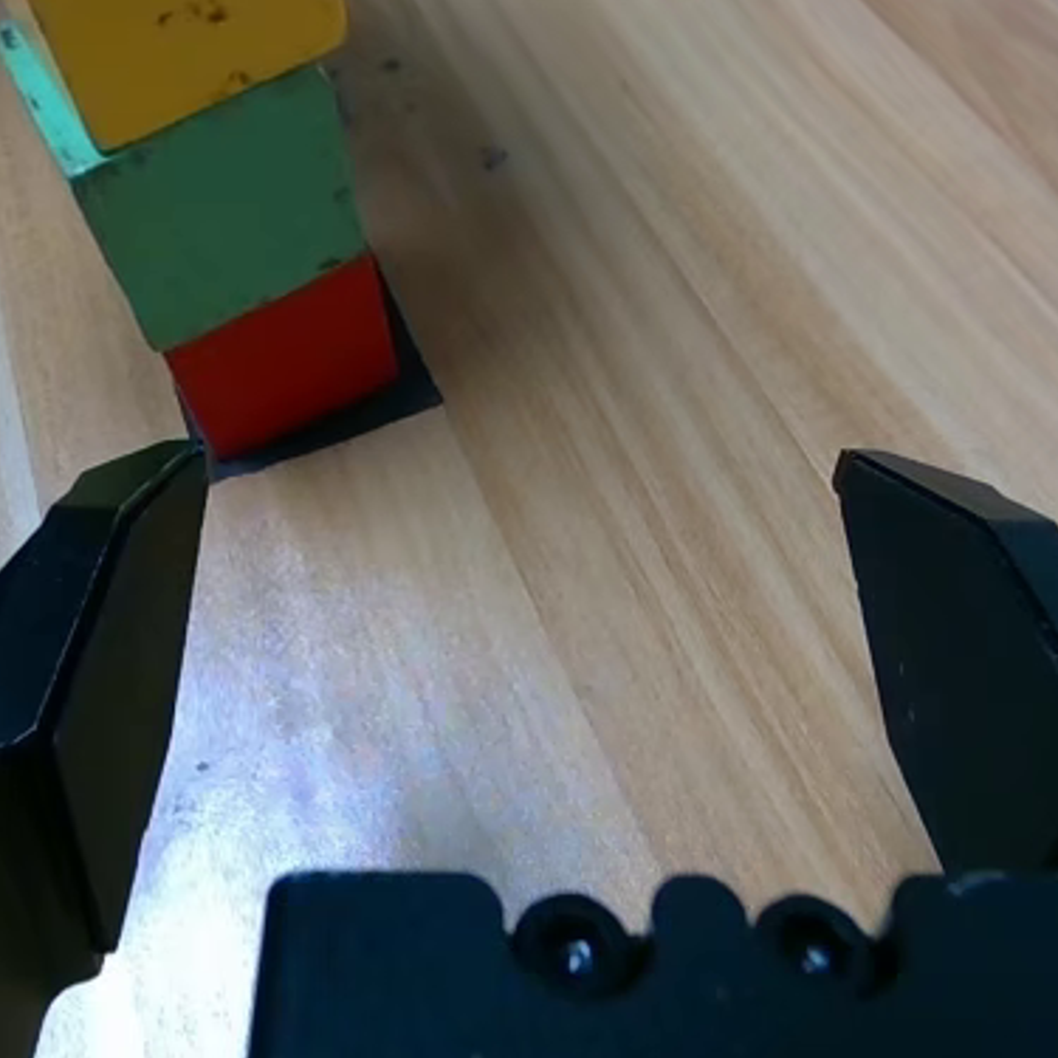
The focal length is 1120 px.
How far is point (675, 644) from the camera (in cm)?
17.9
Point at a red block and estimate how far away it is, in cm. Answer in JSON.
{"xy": [297, 359], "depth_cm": 19.7}
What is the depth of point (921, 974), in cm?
5.7
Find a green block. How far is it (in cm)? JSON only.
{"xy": [224, 213], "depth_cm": 16.1}
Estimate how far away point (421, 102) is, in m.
0.26
